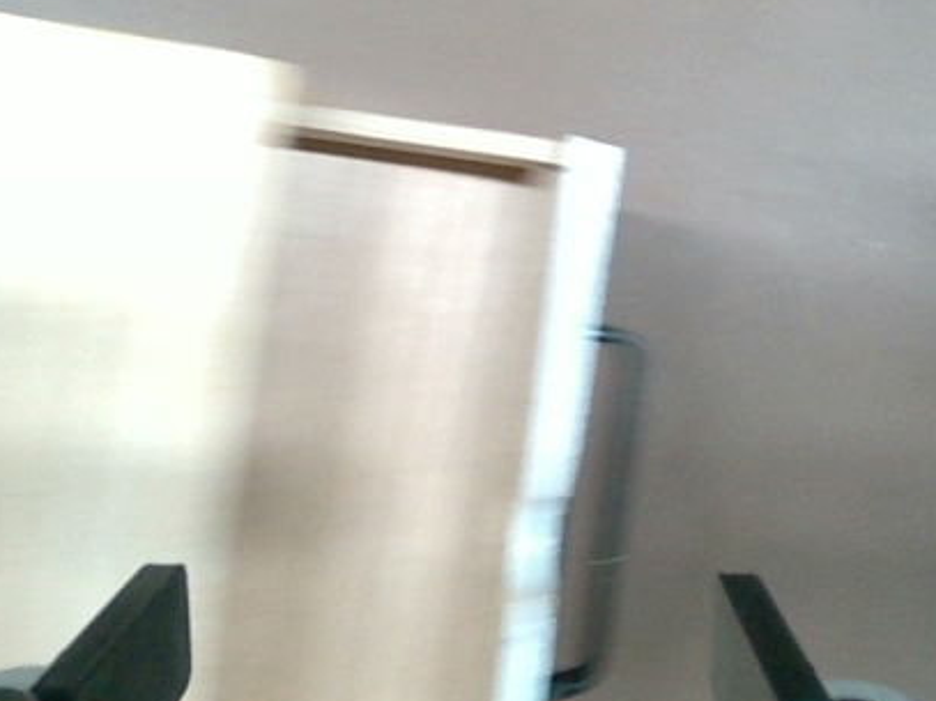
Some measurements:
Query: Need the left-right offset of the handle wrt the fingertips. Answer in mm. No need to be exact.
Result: Right by 70 millimeters.
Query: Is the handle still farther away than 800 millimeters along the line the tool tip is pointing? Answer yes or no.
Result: No.
